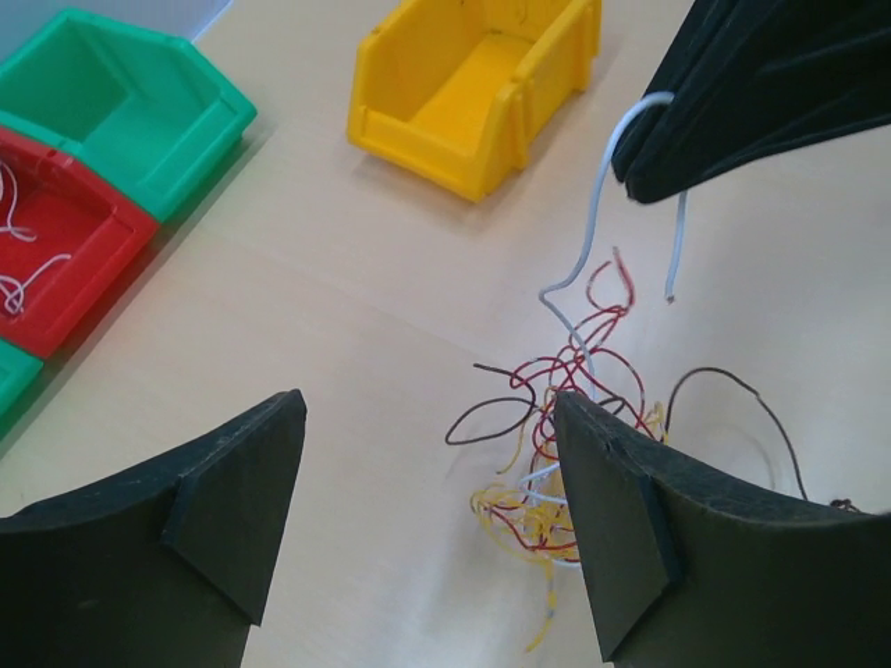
Query: How far is the yellow bin at pixel (460, 82) displaced sideways from the gripper fingers? [inches]
Result: 0.6 to the right
